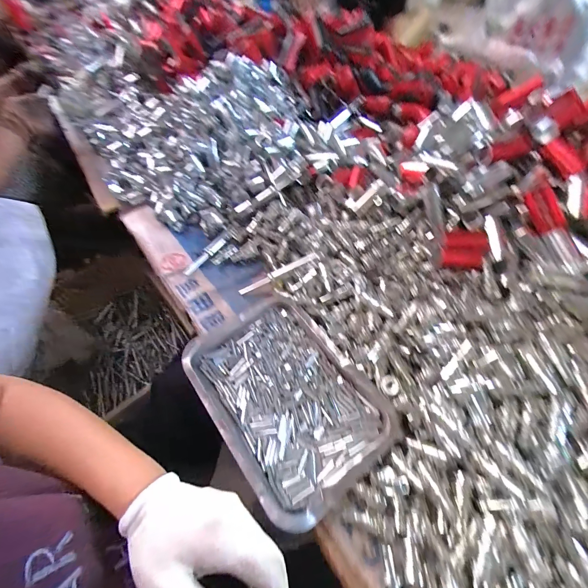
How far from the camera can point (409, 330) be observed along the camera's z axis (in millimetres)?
385

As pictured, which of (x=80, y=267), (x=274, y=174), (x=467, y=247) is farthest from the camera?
(x=80, y=267)

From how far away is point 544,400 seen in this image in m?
0.313

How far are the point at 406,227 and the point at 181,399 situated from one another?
0.556 meters

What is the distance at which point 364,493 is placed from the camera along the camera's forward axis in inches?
12.86

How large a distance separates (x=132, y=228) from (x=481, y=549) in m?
0.706

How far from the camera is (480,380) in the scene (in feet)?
1.079

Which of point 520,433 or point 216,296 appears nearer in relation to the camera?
point 520,433

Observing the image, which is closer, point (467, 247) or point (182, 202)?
point (467, 247)

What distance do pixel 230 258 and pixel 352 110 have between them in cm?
51.5

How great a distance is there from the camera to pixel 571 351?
331 millimetres

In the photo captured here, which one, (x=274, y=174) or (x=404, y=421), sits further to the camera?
(x=274, y=174)

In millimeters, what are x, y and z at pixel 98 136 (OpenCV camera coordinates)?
(-493, -397, 760)

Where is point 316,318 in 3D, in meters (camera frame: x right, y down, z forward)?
(0.033, 0.037, 0.446)

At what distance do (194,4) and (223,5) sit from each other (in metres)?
0.148

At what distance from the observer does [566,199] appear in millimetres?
405

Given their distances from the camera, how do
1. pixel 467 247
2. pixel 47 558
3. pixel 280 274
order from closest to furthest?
pixel 47 558 → pixel 467 247 → pixel 280 274

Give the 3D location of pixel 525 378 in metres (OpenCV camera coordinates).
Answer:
(0.247, 0.090, 0.321)

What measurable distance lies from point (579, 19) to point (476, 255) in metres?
1.198

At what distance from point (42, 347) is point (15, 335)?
15.6cm

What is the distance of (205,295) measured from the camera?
509 millimetres

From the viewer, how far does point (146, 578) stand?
21.4 centimetres

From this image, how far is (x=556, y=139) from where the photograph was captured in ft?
1.355
